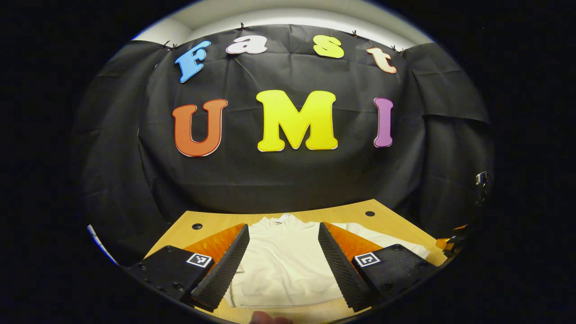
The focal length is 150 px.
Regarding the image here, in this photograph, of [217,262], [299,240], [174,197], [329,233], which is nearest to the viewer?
[217,262]

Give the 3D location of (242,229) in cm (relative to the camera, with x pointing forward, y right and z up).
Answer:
(12.4, -4.4, -7.1)

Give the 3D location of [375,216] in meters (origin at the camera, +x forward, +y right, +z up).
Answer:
(0.567, 0.432, -0.286)

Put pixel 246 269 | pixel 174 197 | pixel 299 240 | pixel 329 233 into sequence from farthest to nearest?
pixel 174 197, pixel 299 240, pixel 246 269, pixel 329 233

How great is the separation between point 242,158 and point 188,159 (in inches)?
11.20

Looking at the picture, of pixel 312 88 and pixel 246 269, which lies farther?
pixel 312 88

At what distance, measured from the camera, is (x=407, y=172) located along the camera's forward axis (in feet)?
2.116

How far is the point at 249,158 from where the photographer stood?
60.7 cm

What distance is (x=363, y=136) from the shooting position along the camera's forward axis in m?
0.597

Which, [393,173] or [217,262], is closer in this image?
[217,262]

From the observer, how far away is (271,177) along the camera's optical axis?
0.627 meters

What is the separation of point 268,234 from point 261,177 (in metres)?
0.281

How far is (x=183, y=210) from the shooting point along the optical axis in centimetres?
64.8

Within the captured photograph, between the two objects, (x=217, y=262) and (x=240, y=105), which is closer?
(x=217, y=262)

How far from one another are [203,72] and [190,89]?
0.119 metres

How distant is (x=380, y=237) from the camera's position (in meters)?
0.392

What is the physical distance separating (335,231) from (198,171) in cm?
67.2

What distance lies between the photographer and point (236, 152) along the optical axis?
59.9 cm

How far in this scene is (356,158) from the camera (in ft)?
2.065

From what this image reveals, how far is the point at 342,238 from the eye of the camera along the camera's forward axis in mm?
104

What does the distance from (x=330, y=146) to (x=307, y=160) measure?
0.120m

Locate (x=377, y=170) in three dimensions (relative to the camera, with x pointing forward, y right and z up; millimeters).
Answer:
(665, 490, -34)

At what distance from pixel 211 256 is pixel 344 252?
0.094 metres
